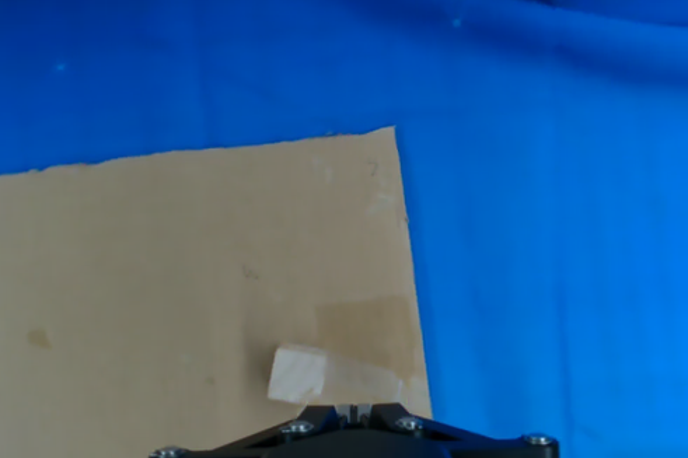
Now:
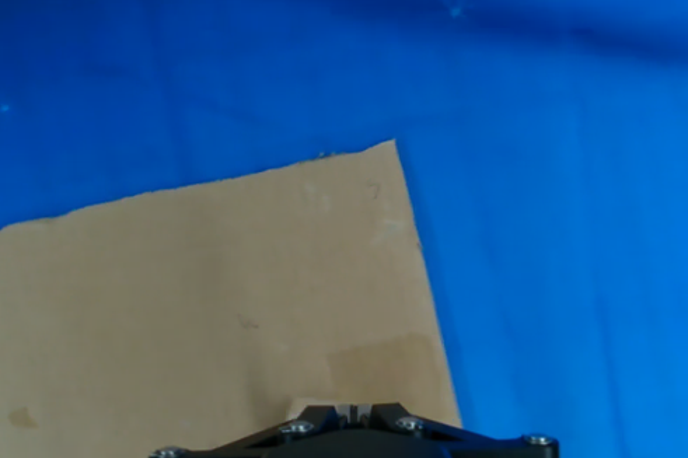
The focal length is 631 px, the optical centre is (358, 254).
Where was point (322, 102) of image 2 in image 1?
[334, 88]
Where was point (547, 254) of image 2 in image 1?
[513, 237]
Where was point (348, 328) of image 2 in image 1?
[337, 284]
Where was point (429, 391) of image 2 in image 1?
[402, 348]
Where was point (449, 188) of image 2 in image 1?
[435, 173]
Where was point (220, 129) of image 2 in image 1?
[243, 102]
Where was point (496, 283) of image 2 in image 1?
[468, 258]
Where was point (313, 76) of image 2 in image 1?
[328, 65]
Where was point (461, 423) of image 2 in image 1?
[427, 375]
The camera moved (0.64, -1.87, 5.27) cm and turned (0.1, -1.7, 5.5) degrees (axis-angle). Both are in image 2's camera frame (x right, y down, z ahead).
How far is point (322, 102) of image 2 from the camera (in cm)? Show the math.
In image 1: (334, 88)
Lens distortion: small
Corrected for the turn = (334, 88) rotated by (-0.1, 1.7, -5.5) degrees = (337, 92)
Disparity in x = 337 - 322 = 15 px
Pixels from centre = 337 - 358 = -21 px
Depth = (focal length · move right - pixels from centre · move ahead) / disparity = (631 · 0.64 - (-21) · 5.27) / 15 = (403.84 - (-110.67)) / 15 = 514.51 / 15 = 34.3 cm
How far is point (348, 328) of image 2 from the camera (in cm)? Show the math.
In image 1: (337, 284)
Lens distortion: small
Corrected for the turn = (337, 284) rotated by (-0.1, 1.7, -5.5) degrees = (359, 286)
Disparity in y = 286 - 328 = -42 px
Pixels from centre = 286 - 254 = 32 px
Depth = (focal length · move down - pixels from centre · move ahead) / disparity = (631 · (-1.87) - 32 · 5.27) / (-42) = (-1179.97 - 168.64) / (-42) = -1348.61 / (-42) = 32.1 cm
